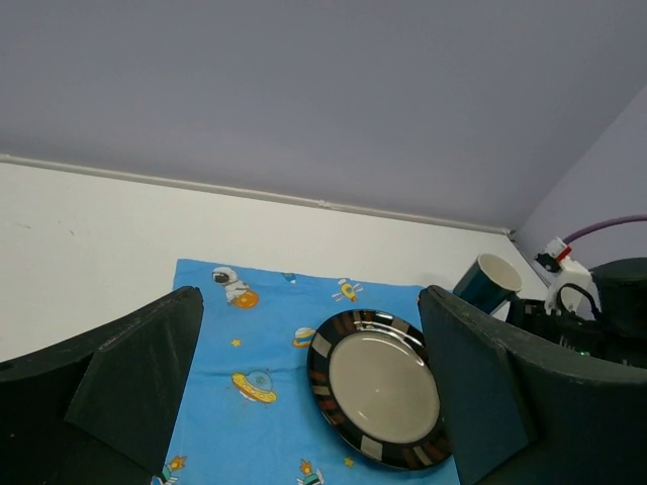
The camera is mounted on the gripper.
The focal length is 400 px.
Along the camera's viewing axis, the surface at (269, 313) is 21 inches out.
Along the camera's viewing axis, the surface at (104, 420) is 3 inches out.
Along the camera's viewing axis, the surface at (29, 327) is 17 inches out.
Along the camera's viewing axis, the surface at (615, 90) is 30 inches out.
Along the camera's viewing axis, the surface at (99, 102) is 23 inches out.
